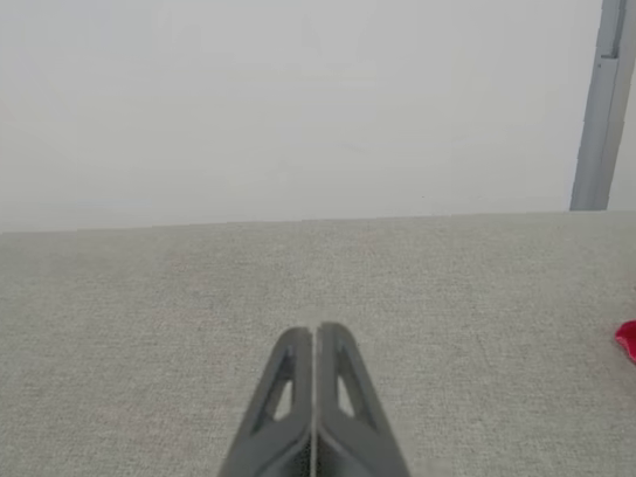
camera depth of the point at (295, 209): 68.1cm
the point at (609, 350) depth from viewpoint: 30.8cm
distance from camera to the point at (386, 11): 58.4cm
